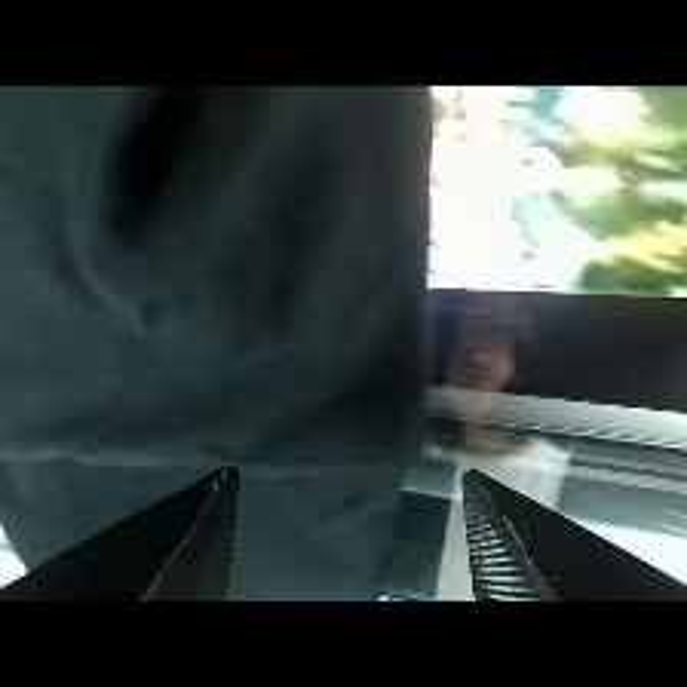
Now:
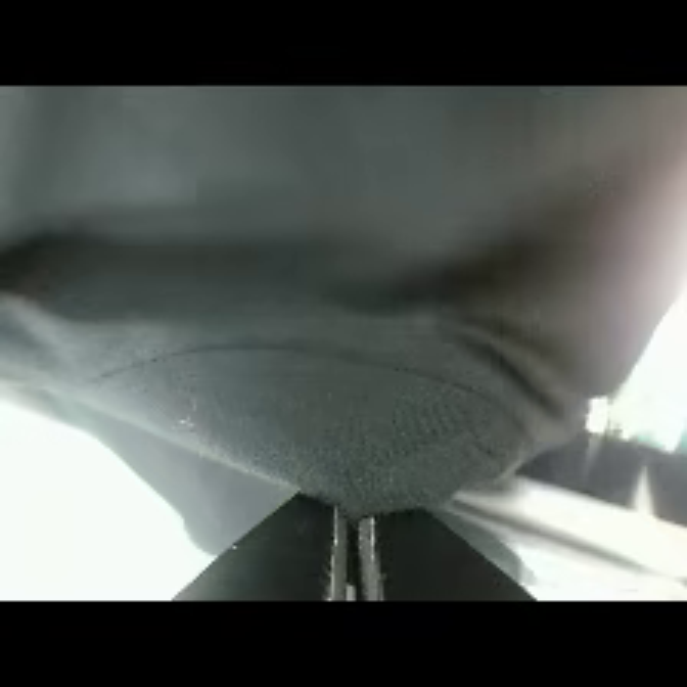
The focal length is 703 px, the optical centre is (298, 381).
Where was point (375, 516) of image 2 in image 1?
on the gripper
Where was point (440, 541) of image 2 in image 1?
on the gripper
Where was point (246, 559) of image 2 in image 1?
on the gripper
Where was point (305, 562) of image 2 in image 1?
on the gripper
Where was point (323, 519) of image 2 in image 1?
on the gripper
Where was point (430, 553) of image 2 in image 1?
on the gripper
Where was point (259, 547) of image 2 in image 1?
on the gripper
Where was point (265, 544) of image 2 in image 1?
on the gripper
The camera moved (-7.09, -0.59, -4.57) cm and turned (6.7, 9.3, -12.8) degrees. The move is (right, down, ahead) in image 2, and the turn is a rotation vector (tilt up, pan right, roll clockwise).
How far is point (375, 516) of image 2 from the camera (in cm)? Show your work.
Same point in image 1: it moves with the camera, so can't triangulate
Estimated depth ≈ 13.7 cm
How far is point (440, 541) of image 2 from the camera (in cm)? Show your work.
Same point in image 1: it moves with the camera, so can't triangulate
Estimated depth ≈ 12.2 cm
